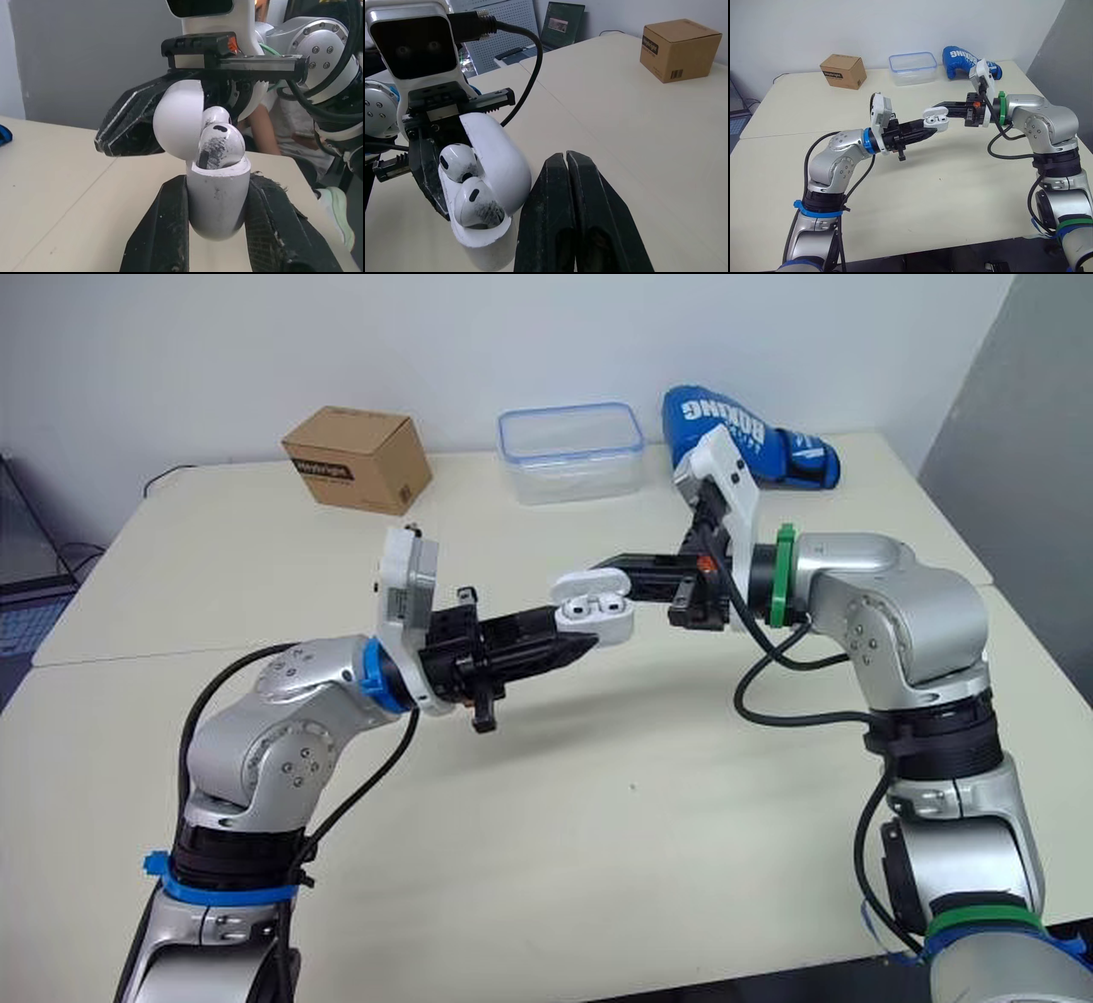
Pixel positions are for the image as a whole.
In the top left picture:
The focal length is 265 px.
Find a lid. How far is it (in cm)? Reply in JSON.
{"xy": [177, 120], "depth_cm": 8.1}
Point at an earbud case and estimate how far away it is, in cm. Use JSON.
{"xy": [215, 212], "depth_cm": 8.1}
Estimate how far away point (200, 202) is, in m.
0.081
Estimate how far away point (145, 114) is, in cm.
9.9
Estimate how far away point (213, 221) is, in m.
0.083
